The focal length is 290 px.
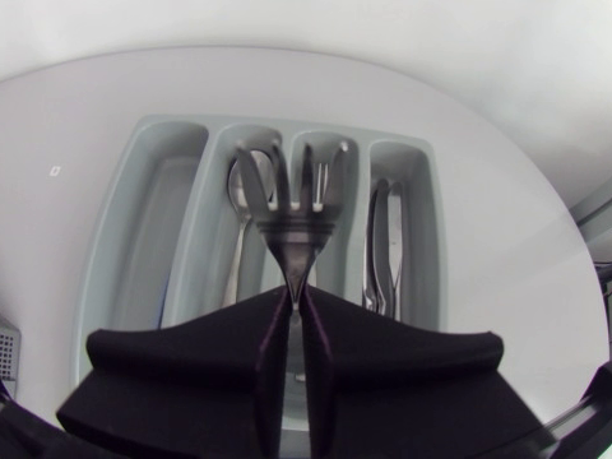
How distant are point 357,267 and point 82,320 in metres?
0.228

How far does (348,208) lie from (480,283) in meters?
0.162

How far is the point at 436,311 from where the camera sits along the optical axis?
192 millimetres

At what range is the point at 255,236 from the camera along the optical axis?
257mm

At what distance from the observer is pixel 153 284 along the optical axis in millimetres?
233

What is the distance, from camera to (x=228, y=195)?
10.53 inches

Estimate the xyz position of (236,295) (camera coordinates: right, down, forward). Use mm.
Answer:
(-58, 55, 233)

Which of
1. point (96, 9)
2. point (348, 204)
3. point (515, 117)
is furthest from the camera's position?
point (515, 117)

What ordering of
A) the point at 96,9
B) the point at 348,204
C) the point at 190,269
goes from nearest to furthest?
the point at 190,269 → the point at 348,204 → the point at 96,9

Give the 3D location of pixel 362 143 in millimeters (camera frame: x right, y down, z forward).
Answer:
(49, -73, 237)

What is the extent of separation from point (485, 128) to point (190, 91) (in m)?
0.420

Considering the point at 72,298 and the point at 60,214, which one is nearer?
the point at 72,298

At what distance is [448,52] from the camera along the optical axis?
1.147 feet

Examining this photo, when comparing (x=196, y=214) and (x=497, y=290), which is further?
(x=497, y=290)

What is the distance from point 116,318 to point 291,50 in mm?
420

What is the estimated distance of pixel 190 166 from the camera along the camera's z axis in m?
0.280

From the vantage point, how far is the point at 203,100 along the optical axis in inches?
12.92

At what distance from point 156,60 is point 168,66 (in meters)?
0.042

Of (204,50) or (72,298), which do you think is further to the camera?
(204,50)

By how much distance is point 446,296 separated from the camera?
19.4 cm

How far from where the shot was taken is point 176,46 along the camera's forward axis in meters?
0.381

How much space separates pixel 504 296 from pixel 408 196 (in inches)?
6.04

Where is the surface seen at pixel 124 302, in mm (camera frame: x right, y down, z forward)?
(-165, 69, 222)
